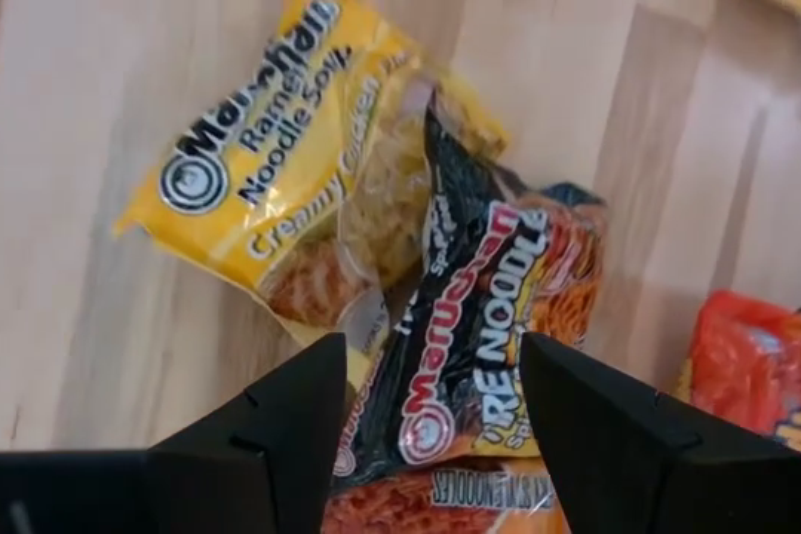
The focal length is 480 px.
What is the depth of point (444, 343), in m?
0.186
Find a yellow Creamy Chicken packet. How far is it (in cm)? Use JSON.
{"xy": [284, 198], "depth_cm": 17.7}
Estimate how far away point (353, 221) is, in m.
0.179
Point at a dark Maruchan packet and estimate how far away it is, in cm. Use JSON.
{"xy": [511, 279], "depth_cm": 18.9}
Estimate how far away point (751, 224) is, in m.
0.275
